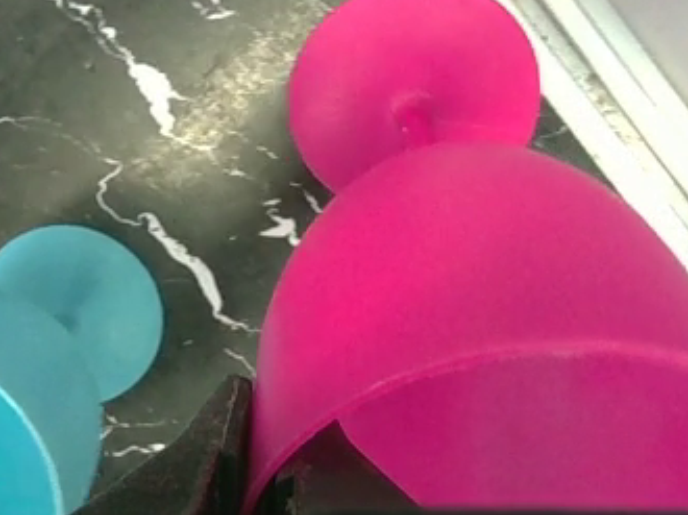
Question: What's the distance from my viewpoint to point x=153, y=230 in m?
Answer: 0.319 m

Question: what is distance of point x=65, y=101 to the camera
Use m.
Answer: 0.308 m

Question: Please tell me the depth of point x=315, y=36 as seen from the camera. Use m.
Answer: 0.233 m

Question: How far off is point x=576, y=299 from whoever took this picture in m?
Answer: 0.098 m

